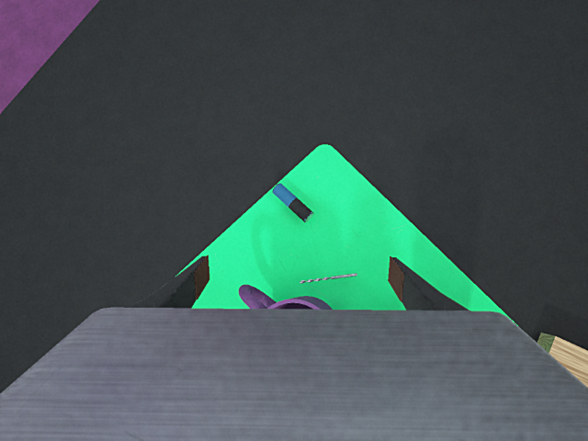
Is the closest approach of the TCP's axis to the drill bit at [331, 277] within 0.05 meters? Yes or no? no
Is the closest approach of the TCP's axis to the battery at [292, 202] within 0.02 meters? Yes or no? yes
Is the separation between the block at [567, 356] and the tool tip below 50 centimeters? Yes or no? yes
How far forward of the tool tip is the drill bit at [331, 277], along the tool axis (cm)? Estimated 15.8 centimeters.
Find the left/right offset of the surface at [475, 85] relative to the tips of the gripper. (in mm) Maybe 190 millimeters to the right.
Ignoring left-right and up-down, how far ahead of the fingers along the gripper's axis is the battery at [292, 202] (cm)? It's 18.8 centimeters.
